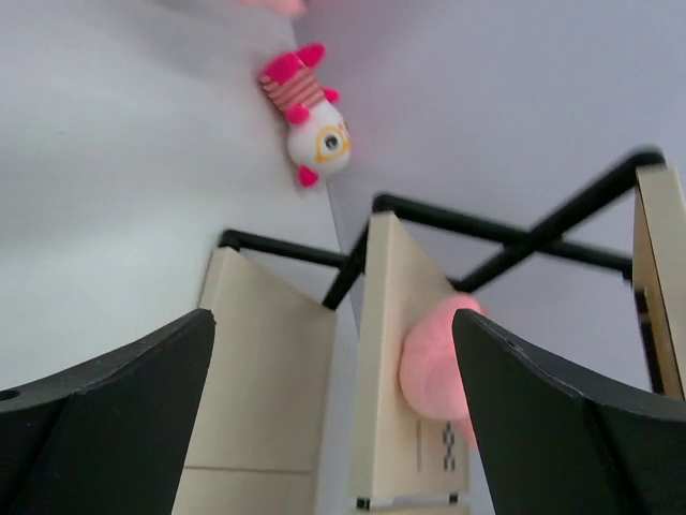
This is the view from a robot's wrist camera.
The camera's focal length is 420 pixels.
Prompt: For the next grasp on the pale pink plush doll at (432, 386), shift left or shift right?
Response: right

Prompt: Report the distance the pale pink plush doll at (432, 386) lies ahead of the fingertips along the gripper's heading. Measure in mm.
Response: 45

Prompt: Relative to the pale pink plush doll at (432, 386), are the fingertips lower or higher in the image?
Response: higher

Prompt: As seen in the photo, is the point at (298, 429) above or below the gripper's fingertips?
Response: below

